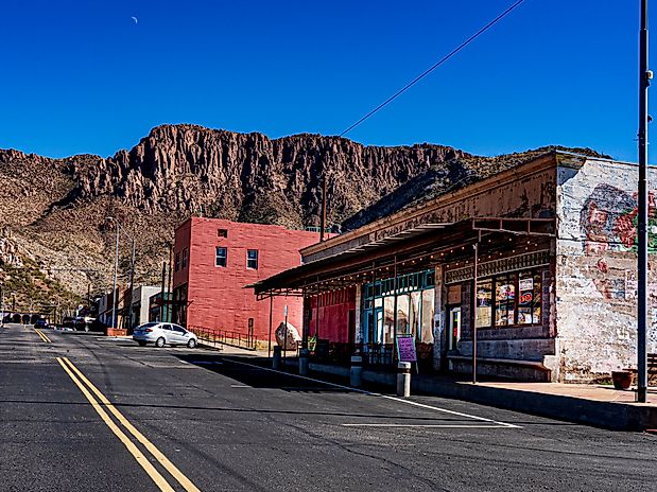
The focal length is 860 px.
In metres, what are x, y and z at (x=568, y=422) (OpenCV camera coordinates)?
(4.55, 3.36, 16.13)

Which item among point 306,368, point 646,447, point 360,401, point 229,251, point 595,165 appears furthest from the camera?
point 229,251

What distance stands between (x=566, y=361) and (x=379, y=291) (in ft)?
45.3

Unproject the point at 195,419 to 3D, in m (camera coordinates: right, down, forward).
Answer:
(-2.17, 2.85, 14.20)

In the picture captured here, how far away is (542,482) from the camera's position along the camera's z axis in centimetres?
921

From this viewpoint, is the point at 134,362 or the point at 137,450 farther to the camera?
the point at 134,362

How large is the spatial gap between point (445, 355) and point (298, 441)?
55.2ft

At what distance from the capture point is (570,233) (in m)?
22.6

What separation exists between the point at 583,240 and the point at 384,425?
10466 mm

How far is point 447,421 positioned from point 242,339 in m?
50.4

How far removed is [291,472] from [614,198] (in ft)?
54.0

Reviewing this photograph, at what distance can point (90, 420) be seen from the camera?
13.5 meters

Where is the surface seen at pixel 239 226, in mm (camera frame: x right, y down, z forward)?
(-6992, -1541, 67946)

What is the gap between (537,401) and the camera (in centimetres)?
1781

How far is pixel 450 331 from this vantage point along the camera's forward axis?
2812 cm

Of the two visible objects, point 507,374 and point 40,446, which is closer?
point 40,446

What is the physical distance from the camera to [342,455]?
1080 cm

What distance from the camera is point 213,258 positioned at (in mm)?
66643

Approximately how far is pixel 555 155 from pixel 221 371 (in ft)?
43.9

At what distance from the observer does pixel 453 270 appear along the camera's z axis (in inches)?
1104

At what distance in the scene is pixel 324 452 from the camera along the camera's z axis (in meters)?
11.0

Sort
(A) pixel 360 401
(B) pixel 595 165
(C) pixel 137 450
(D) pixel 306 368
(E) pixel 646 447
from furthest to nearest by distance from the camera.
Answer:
(D) pixel 306 368
(B) pixel 595 165
(A) pixel 360 401
(E) pixel 646 447
(C) pixel 137 450

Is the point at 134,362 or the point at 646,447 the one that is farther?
the point at 134,362
